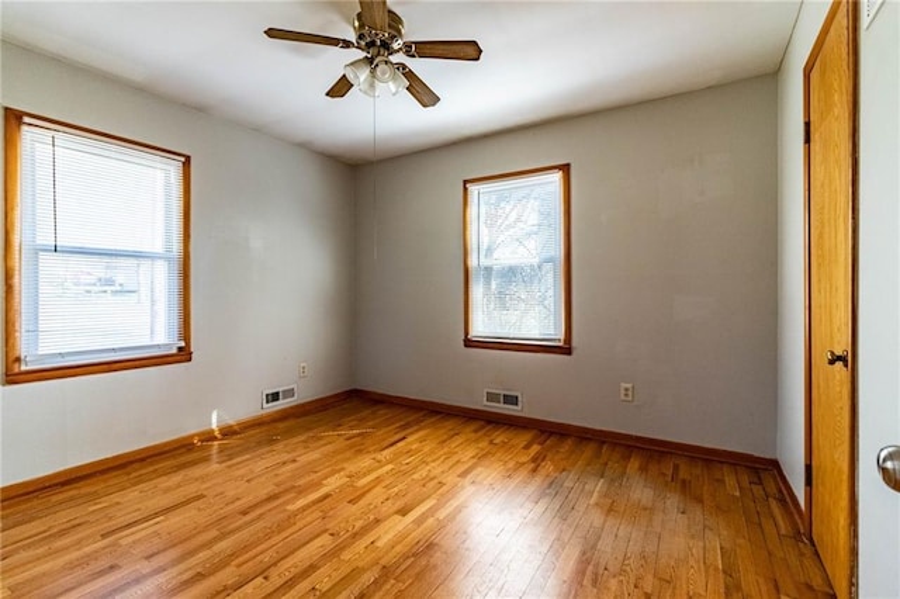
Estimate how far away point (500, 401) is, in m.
3.65
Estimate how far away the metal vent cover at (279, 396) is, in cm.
380.9
